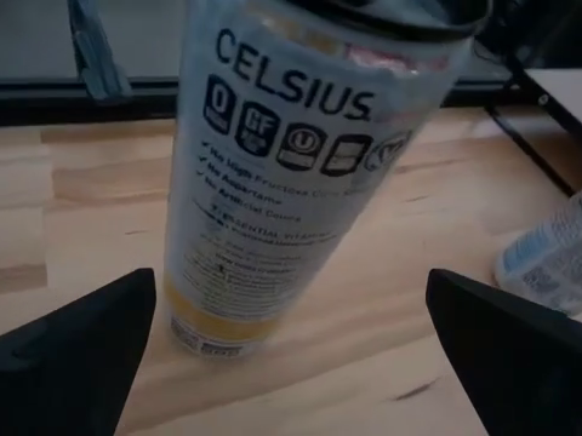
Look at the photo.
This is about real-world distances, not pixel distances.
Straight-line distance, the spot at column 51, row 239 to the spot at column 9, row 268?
2.1 centimeters
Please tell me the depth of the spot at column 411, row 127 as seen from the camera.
7.4 centimeters
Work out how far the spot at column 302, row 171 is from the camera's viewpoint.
7.5 centimeters
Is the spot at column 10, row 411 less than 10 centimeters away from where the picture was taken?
yes
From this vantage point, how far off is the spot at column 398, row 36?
5.7 centimeters
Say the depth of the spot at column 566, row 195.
33.3 centimeters
